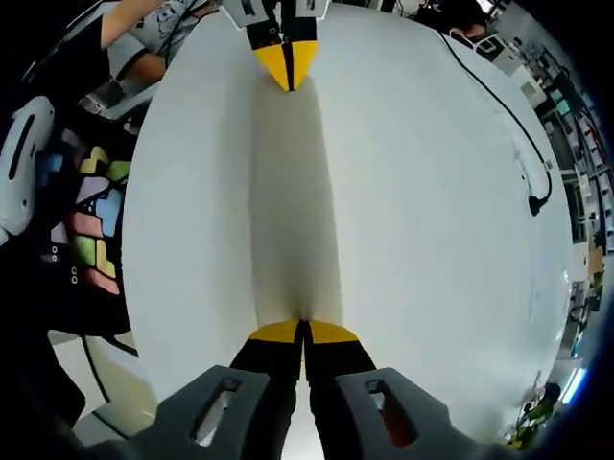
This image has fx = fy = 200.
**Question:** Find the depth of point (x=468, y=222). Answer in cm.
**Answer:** I'd estimate 16cm.

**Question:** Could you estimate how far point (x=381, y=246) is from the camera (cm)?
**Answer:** Roughly 16cm from the viewpoint.

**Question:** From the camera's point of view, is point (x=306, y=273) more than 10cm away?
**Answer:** yes

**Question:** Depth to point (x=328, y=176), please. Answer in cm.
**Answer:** Maybe 16cm.

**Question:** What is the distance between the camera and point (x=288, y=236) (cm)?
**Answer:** The depth is 15cm.

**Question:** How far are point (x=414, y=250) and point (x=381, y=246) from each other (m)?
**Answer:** My estimate is 0.03m.

